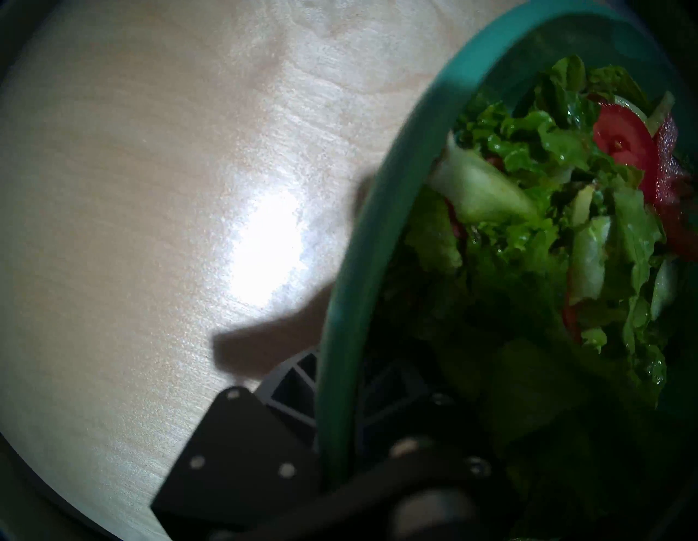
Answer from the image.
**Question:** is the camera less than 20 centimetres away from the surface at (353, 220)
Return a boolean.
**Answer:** True

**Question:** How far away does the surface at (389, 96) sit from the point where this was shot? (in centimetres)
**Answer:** It's roughly 11.4 centimetres from the lens.

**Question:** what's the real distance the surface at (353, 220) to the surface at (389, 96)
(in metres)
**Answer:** Just about 0.059 metres.

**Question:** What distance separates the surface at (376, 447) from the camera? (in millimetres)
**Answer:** It's roughly 57 millimetres from the lens.

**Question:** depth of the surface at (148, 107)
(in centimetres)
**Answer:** That's 10.8 centimetres.

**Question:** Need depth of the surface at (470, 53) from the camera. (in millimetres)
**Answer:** 55 millimetres from the camera.

